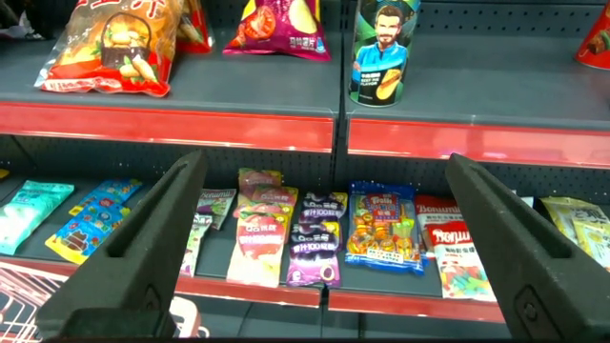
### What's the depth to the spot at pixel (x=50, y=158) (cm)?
Roughly 85.7 centimetres.

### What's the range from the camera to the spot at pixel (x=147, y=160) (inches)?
Roughly 32.8 inches.

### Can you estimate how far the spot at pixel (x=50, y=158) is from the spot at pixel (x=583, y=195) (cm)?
Roughly 143.8 centimetres.

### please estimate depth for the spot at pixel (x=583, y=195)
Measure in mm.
Roughly 801 millimetres.

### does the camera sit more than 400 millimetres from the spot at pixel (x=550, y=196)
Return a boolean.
True

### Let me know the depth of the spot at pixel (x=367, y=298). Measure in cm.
Roughly 62.9 centimetres.

